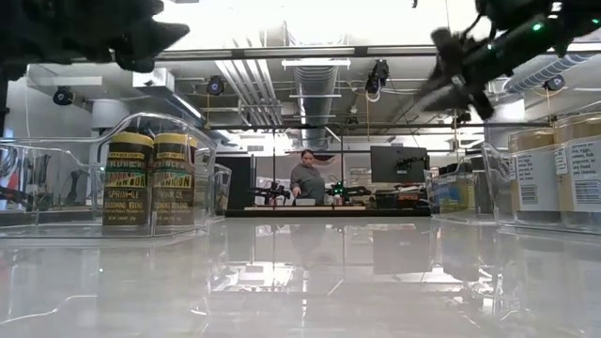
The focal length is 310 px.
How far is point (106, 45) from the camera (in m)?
0.324
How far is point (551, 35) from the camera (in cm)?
43.3
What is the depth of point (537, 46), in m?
0.445
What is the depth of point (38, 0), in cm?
24.1
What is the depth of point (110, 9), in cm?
26.7
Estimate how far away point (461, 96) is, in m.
0.532
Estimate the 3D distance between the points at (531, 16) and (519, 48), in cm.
4.9
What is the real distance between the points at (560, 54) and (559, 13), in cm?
5.8
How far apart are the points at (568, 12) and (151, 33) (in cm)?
54.5
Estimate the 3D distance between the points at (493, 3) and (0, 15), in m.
0.595
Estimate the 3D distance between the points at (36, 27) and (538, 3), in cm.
61.2
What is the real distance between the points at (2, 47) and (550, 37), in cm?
66.2
